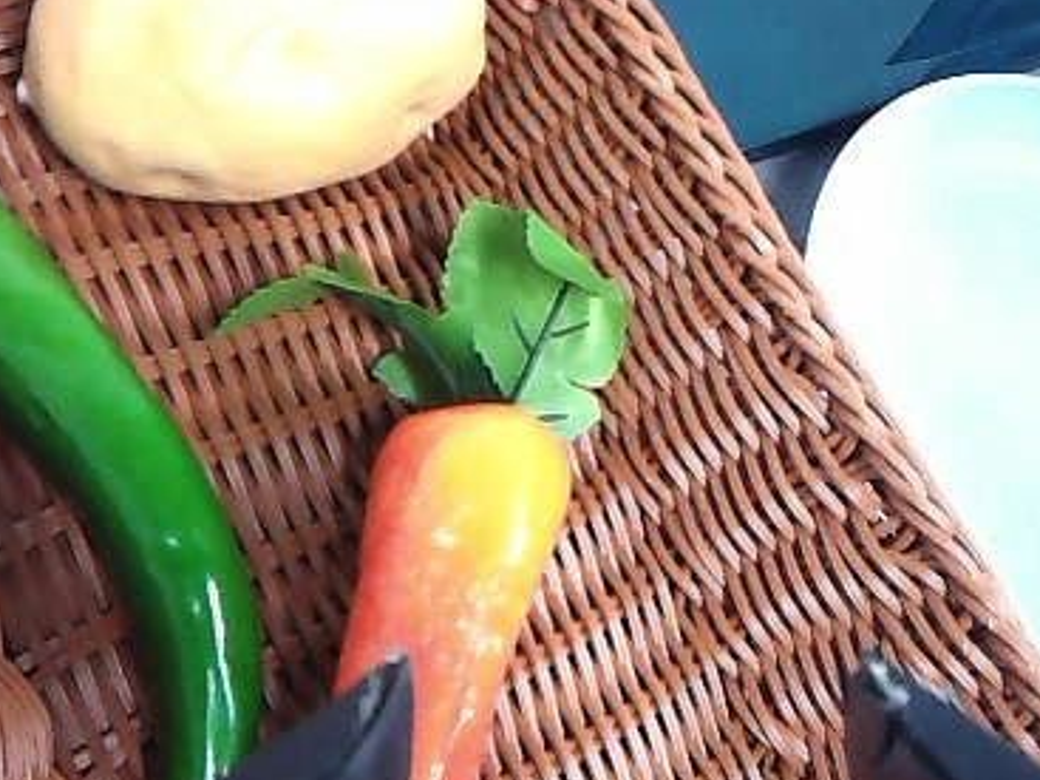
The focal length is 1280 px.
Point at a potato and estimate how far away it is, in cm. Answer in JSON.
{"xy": [262, 24], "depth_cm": 23.3}
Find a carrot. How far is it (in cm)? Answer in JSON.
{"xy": [471, 477], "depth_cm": 23.5}
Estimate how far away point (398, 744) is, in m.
0.110
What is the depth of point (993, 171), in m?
0.391
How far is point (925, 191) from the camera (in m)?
0.380
